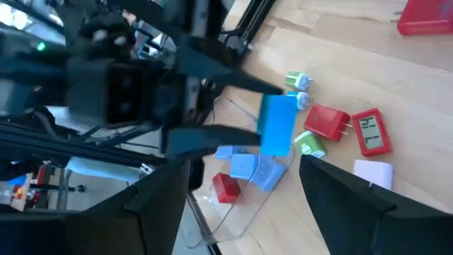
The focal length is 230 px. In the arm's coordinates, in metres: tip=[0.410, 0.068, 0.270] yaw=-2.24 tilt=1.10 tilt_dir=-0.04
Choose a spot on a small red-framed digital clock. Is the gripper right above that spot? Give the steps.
Small red-framed digital clock: pixel (373, 137)
Spot straight below the gripper: (411, 207)
Offset right in the picture ≈ -0.013 m
Offset up in the picture ≈ 0.093 m
Picture right, in the arm's axes = (cos(yaw), sin(yaw)) = (cos(-2.24), sin(-2.24)) = (-0.620, -0.784)
Picture up, in the arm's axes = (-sin(yaw), cos(yaw)) = (0.784, -0.620)
Move = offset right × picture right + offset up × picture up = -0.013 × (-0.620, -0.784) + 0.093 × (0.784, -0.620) = (0.081, -0.047) m
Target = tip + move = (0.410, 0.068) + (0.081, -0.047) = (0.491, 0.021) m
Distance to move = √(0.081² + (-0.047)²) = 0.094 m
Lined up (within 0.02 m)? 0.094 ≥ 0.02, so no
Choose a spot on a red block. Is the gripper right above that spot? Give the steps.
Red block: pixel (227, 188)
Spot straight below the gripper: (411, 207)
Offset right in the picture ≈ -0.285 m
Offset up in the picture ≈ 0.059 m
Picture right, in the arm's axes = (cos(yaw), sin(yaw)) = (cos(-2.24), sin(-2.24)) = (-0.620, -0.784)
Picture up, in the arm's axes = (-sin(yaw), cos(yaw)) = (0.784, -0.620)
Move = offset right × picture right + offset up × picture up = -0.285 × (-0.620, -0.784) + 0.059 × (0.784, -0.620) = (0.223, 0.187) m
Target = tip + move = (0.410, 0.068) + (0.223, 0.187) = (0.633, 0.255) m
Distance to move = √(0.223² + 0.187²) = 0.291 m
Lined up (within 0.02 m)? 0.291 ≥ 0.02, so no
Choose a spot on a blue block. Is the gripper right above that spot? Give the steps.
Blue block: pixel (244, 161)
Spot straight below the gripper: (411, 207)
Offset right in the picture ≈ -0.213 m
Offset up in the picture ≈ 0.094 m
Picture right, in the arm's axes = (cos(yaw), sin(yaw)) = (cos(-2.24), sin(-2.24)) = (-0.620, -0.784)
Picture up, in the arm's axes = (-sin(yaw), cos(yaw)) = (0.784, -0.620)
Move = offset right × picture right + offset up × picture up = -0.213 × (-0.620, -0.784) + 0.094 × (0.784, -0.620) = (0.206, 0.109) m
Target = tip + move = (0.410, 0.068) + (0.206, 0.109) = (0.616, 0.177) m
Distance to move = √(0.206² + 0.109²) = 0.233 m
Lined up (within 0.02 m)? 0.233 ≥ 0.02, so no
